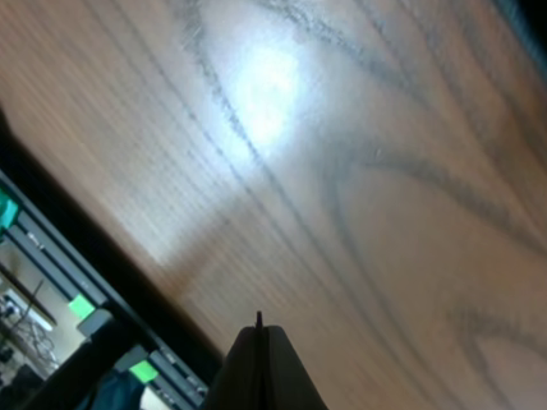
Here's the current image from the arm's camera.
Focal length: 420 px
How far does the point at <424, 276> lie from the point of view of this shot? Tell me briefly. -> The camera is 0.187 m from the point at <424, 276>.
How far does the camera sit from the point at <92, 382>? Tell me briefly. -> It's about 0.252 m away.
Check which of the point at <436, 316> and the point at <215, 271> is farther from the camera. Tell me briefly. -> That would be the point at <215, 271>.
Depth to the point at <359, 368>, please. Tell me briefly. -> About 0.231 m.
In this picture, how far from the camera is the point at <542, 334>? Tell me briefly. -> Approximately 0.178 m.
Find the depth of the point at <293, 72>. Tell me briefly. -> I'd say 0.167 m.
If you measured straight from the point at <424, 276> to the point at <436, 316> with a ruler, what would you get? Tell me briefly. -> Roughly 0.023 m in a straight line.
